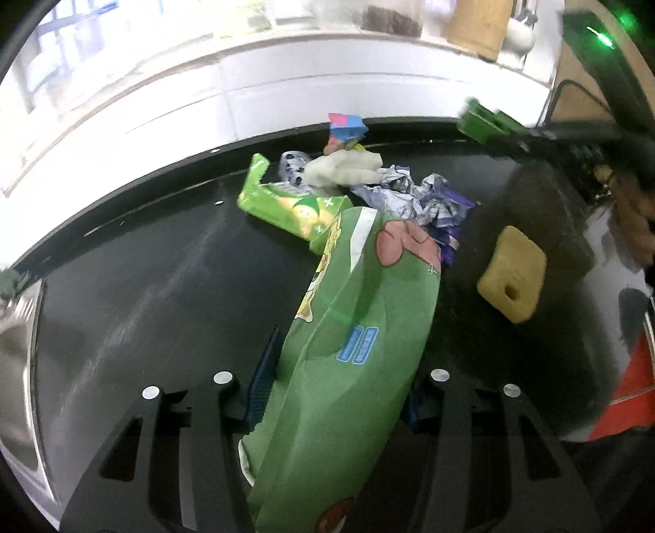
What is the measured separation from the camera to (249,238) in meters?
0.253

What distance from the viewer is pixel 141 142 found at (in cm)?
22.9

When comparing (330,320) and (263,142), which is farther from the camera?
(263,142)

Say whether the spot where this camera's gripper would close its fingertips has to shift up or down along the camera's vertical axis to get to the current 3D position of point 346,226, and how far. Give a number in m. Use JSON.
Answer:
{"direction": "up", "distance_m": 0.050}

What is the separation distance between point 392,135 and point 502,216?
0.663ft

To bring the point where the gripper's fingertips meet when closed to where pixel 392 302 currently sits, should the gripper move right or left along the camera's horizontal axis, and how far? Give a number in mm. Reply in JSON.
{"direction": "right", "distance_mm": 23}

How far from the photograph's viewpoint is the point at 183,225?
0.870ft

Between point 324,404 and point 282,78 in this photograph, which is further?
point 282,78

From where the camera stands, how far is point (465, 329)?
0.201 metres

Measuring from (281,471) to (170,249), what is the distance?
0.855ft

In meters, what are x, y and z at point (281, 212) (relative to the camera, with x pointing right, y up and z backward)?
(-0.044, 0.050, -0.230)

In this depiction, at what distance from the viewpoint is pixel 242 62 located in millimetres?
203

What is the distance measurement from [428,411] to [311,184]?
23.4 cm

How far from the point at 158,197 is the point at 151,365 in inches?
9.21

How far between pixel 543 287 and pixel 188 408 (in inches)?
13.42

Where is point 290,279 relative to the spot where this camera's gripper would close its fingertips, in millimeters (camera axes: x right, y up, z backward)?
(-35, 23, -98)

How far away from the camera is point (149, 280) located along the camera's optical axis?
0.226 metres

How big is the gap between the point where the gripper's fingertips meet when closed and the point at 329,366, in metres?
0.053

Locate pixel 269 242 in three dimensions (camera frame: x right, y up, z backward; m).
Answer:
(-0.060, 0.024, -0.250)

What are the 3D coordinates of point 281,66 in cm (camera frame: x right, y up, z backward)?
(-5.5, 23.6, -22.4)

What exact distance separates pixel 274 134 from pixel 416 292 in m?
0.299

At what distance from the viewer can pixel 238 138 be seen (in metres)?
0.290

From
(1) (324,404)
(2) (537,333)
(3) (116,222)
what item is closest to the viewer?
(1) (324,404)

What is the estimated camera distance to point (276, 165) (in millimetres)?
316

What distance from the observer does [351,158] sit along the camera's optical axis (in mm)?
239

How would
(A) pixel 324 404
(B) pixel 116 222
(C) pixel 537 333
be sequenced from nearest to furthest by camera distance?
(A) pixel 324 404, (C) pixel 537 333, (B) pixel 116 222
